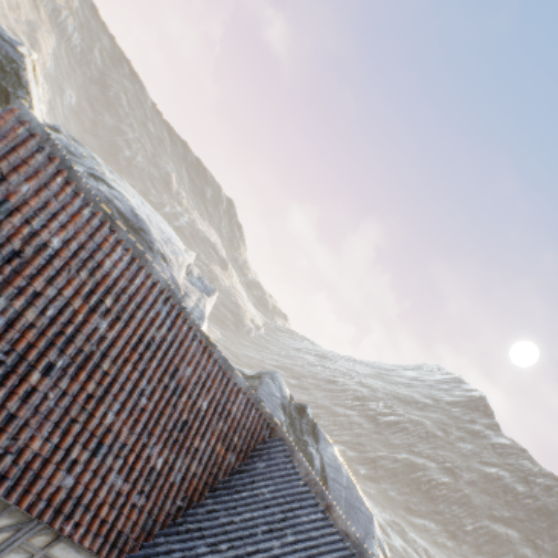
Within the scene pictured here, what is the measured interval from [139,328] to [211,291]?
68.0ft

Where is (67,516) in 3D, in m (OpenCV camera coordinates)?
(-2.94, 3.34, 6.51)

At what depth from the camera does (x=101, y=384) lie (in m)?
7.42

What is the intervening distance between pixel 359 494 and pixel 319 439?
3.70 m

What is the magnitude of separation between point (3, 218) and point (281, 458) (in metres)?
6.73

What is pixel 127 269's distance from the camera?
8413mm

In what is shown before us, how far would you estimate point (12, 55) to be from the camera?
976 inches

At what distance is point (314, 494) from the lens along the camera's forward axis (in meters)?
9.07

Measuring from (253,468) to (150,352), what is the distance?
11.0 feet

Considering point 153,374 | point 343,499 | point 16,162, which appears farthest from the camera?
point 343,499

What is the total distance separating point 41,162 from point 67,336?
2529mm

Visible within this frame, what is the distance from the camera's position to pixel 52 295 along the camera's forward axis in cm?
719

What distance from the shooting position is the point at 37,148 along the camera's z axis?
758 centimetres

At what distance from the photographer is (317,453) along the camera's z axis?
25.4 meters

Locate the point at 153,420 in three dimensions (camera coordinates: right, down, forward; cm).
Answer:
(-211, 244, 809)

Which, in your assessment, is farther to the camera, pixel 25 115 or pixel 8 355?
pixel 25 115

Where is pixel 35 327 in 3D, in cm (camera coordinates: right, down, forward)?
(-329, 72, 680)

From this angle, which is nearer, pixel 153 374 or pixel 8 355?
pixel 8 355

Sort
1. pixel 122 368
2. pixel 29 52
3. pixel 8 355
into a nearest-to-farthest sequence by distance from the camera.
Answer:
pixel 8 355
pixel 122 368
pixel 29 52

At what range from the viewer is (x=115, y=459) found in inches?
289

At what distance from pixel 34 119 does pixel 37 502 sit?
530 centimetres

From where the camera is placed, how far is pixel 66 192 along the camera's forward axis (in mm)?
7782

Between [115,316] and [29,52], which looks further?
[29,52]
